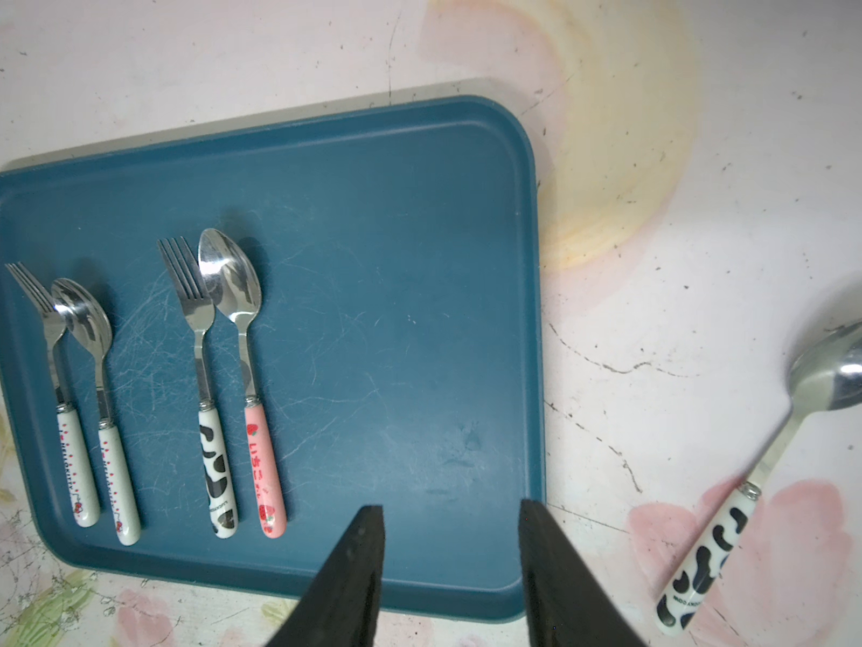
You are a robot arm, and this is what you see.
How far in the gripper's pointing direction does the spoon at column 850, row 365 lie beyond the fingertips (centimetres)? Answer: About 6.9 centimetres, forward only.
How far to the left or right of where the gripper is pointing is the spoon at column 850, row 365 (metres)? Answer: From here, 0.172 metres to the right.
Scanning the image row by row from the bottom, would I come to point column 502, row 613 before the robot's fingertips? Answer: Yes.
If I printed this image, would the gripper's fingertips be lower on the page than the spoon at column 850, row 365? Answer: Yes.
